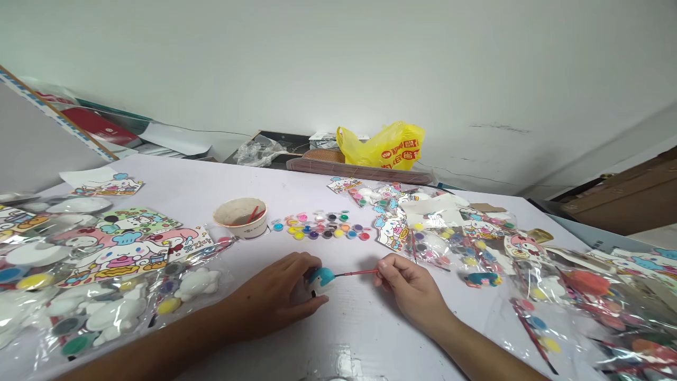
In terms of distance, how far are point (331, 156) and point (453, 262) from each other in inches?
22.79

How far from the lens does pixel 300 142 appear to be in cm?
89.9

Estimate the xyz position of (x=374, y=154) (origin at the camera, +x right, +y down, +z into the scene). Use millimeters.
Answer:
(139, -156, 573)

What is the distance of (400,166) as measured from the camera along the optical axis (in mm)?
651

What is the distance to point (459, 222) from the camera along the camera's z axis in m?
0.322

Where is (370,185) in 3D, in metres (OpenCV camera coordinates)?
(0.104, -0.013, 0.472)

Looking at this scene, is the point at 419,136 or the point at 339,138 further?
the point at 339,138

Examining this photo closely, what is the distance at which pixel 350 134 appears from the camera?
0.595m

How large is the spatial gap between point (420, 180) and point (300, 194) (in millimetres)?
357

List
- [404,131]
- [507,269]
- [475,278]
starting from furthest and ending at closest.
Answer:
[404,131] → [507,269] → [475,278]

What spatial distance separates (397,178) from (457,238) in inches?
9.24

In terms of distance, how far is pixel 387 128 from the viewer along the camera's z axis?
1.864 feet

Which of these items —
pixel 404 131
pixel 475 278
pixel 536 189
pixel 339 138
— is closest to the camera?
pixel 475 278

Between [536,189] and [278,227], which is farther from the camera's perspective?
[536,189]

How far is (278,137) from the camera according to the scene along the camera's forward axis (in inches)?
35.11

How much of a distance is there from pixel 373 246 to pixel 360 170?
0.258 meters

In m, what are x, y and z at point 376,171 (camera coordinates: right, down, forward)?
(0.117, -0.063, 0.451)

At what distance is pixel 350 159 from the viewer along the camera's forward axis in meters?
0.587

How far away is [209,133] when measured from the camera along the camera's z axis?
1007 millimetres

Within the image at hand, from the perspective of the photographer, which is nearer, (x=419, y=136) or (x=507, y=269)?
(x=507, y=269)

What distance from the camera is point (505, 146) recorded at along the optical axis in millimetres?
974

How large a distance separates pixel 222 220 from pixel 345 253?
0.217m

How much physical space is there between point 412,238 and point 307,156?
0.539 m
